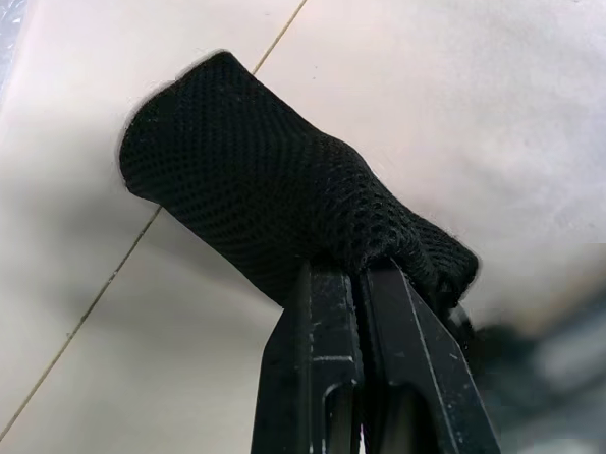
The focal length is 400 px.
Can you tell how far pixel (x=282, y=114) is from the camera? I need it in m. Digits only.
0.148
Tell me the distance between the camera and pixel (x=234, y=150). I need it in m. Digits only.
0.137
How far does pixel (x=311, y=229) lie from the point of view of this shot? I need it in m. Digits only.
0.091
which is nearer, pixel (x=281, y=68) or pixel (x=129, y=259)
pixel (x=129, y=259)
whats closer to the camera pixel (x=356, y=48) or pixel (x=425, y=362)
pixel (x=425, y=362)
In three-dimensional space, how far apart are pixel (x=129, y=259) and pixel (x=311, y=229)? I need it in m. Digits only.
0.141
